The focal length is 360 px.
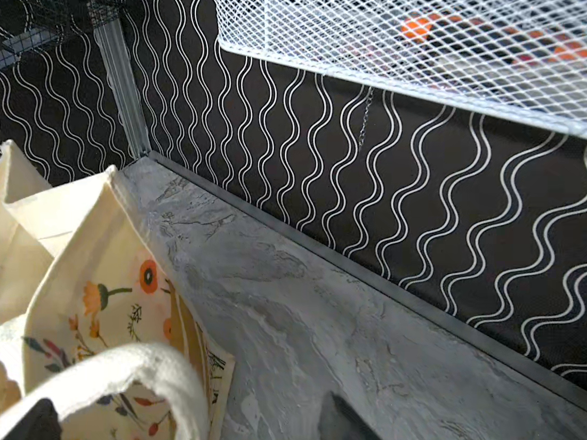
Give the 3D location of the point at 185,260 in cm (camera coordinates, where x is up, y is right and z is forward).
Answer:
(-5.9, -16.7, 53.3)

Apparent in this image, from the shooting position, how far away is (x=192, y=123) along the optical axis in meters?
0.637

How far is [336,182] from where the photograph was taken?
1.744 feet

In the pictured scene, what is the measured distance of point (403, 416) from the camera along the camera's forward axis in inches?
16.68

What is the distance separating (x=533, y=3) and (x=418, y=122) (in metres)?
0.220

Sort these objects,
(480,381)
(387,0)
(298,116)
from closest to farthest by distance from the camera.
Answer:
1. (387,0)
2. (480,381)
3. (298,116)

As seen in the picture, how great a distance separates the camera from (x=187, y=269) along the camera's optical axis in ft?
1.710

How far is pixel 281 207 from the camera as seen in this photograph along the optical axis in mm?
619

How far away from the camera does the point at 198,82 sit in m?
0.573

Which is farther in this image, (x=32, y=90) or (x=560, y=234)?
(x=32, y=90)

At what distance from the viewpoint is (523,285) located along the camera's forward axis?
0.467m

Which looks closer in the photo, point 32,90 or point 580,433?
point 580,433

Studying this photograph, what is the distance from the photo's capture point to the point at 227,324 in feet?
1.537

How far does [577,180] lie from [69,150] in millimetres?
712

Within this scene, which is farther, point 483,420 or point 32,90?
point 32,90

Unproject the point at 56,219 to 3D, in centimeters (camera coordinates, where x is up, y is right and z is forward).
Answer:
(0.0, -15.2, 20.0)

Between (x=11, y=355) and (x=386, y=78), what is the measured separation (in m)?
0.266

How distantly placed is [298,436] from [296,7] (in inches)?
14.84

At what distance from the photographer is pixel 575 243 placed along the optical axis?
16.44 inches

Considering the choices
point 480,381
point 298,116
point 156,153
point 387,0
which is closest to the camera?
point 387,0

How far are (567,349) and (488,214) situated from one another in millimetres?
161

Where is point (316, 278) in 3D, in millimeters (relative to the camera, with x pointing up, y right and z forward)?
(-77, 26, 530)

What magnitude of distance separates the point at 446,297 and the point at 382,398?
16.2 cm
